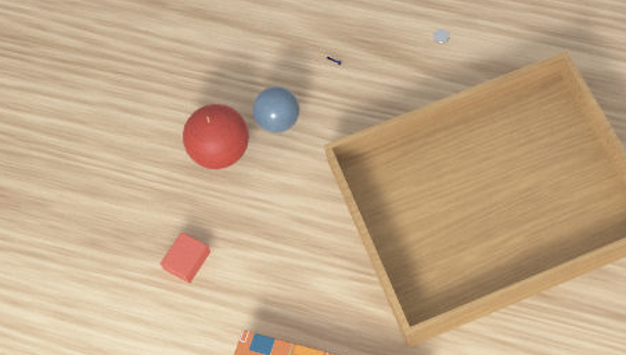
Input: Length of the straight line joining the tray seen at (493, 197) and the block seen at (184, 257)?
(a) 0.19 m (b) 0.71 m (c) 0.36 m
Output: (c)
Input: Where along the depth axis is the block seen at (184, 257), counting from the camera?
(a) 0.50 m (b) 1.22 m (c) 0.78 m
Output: (b)
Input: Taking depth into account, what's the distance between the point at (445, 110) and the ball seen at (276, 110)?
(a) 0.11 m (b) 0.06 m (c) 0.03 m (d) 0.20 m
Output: (d)
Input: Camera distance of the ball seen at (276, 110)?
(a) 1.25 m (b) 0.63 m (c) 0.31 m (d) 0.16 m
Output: (a)
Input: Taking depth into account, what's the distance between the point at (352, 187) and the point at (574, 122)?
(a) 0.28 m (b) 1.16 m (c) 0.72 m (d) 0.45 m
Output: (a)
